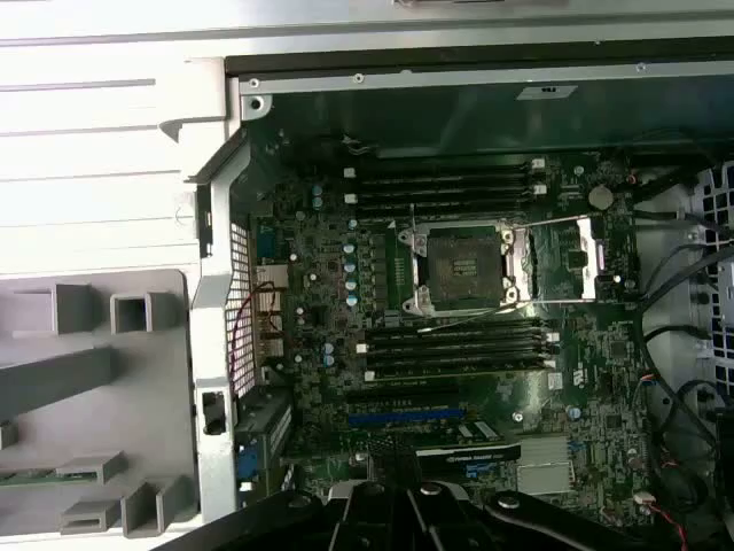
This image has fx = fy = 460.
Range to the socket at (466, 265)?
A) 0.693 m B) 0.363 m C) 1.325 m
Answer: B)
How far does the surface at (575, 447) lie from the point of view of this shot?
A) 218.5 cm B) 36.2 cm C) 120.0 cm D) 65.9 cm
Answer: B)
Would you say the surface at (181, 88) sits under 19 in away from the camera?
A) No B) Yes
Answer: B)
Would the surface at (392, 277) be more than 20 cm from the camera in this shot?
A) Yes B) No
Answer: A)
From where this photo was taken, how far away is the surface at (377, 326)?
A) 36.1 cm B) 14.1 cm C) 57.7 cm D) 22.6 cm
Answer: A)
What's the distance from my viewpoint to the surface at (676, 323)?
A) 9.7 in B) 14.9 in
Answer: B)
